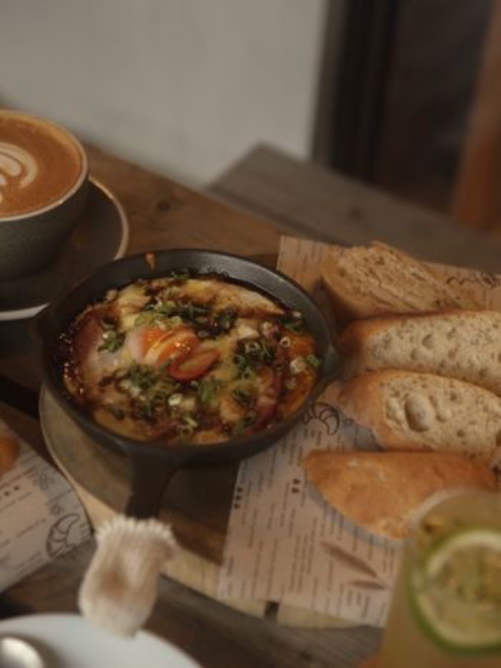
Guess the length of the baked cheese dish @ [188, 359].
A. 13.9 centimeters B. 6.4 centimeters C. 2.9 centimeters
A. 13.9 centimeters
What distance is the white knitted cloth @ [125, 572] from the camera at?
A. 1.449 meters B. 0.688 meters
B. 0.688 meters
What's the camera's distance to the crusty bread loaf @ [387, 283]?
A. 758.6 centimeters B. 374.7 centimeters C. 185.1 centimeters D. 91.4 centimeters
D. 91.4 centimeters
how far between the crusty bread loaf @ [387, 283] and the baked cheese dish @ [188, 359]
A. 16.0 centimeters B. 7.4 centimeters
A. 16.0 centimeters
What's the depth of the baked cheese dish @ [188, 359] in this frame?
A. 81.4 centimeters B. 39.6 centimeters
A. 81.4 centimeters
